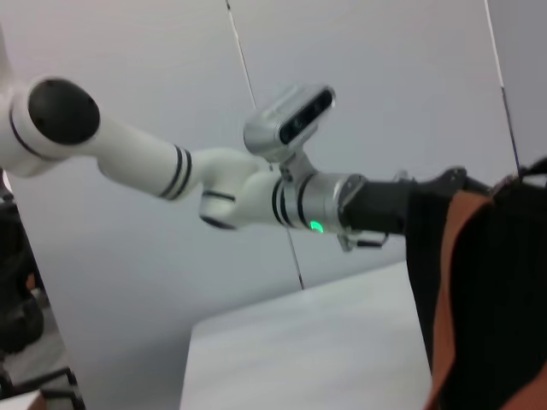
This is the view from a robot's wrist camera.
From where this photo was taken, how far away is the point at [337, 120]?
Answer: 0.847 metres
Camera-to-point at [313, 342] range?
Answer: 0.650 metres
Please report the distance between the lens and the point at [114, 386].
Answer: 0.861 metres
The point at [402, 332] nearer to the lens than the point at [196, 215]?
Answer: yes
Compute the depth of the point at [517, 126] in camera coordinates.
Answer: 0.866 metres
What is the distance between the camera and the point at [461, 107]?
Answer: 0.867 metres
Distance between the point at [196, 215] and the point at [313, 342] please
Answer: 0.304 metres
